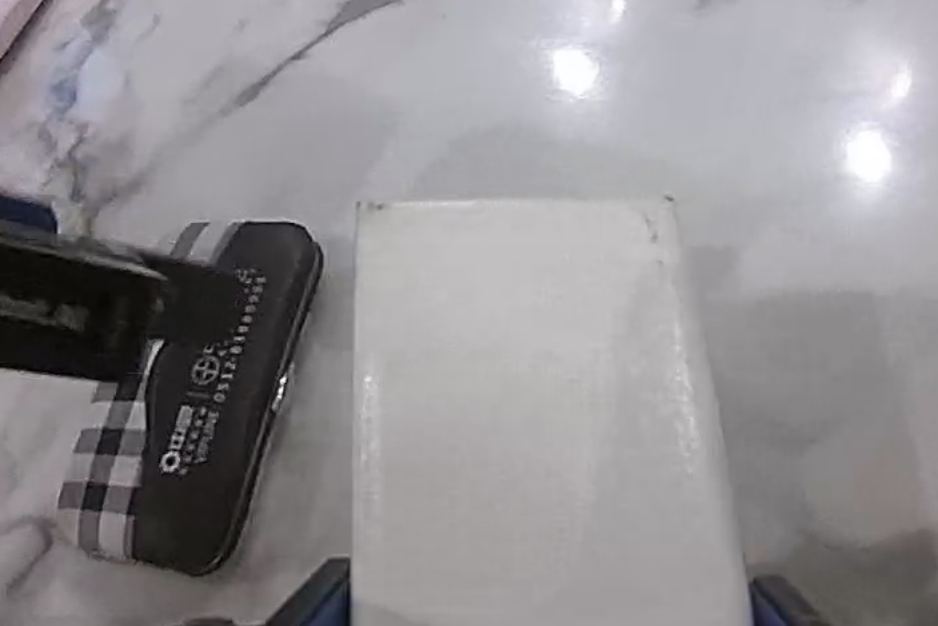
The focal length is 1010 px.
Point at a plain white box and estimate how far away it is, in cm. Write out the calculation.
Position in the image: (549, 571)
Opposite edges: (354, 539), (736, 529)
Size in pixels = √((736 − 354)² + (539 − 529)²) = 382 px
Actual size ≈ 5.1 cm
Depth = focal length × actual size ÷ size in pixels = 1010 × 5.1 ÷ 382 = 13.5 cm
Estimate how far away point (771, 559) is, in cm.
21.5
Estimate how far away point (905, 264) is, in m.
0.241
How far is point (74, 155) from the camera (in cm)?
35.9
